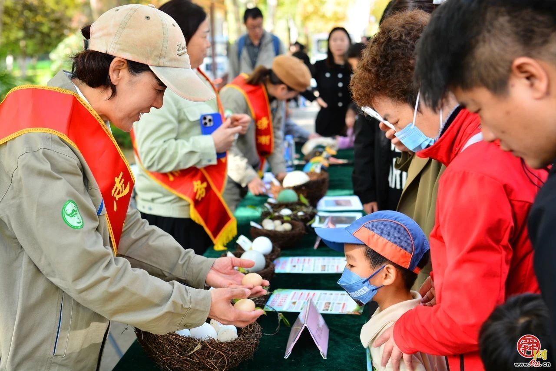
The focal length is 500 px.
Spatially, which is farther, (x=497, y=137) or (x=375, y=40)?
(x=375, y=40)

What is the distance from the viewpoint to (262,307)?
2174 millimetres

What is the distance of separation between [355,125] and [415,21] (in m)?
2.44

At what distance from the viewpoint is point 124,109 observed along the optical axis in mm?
1582

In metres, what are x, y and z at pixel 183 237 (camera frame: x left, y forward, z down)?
(0.59, 3.14, 0.33)

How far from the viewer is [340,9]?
114 ft

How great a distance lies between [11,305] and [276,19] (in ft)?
113

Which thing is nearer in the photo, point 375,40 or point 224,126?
point 375,40

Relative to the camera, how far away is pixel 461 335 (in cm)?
116

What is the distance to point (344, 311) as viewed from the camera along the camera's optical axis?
215 centimetres

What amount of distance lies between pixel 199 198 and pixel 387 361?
6.02 feet

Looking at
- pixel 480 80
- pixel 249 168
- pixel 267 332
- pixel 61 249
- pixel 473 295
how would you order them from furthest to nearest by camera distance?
pixel 249 168 → pixel 267 332 → pixel 61 249 → pixel 473 295 → pixel 480 80

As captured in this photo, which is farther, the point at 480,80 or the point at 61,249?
the point at 61,249

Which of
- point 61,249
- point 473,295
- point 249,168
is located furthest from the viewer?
point 249,168

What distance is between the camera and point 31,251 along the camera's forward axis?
1.34 meters

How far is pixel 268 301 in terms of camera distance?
2295 millimetres

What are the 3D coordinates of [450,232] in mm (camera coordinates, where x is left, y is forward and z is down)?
(-396, 1151, 109)

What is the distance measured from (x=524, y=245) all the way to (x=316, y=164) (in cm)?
352

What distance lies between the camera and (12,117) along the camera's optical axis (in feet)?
4.49

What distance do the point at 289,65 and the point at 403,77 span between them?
95.2 inches

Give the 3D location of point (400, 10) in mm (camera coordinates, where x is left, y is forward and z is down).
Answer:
(-585, 2395, -833)

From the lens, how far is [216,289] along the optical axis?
5.45ft

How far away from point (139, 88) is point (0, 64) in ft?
32.1
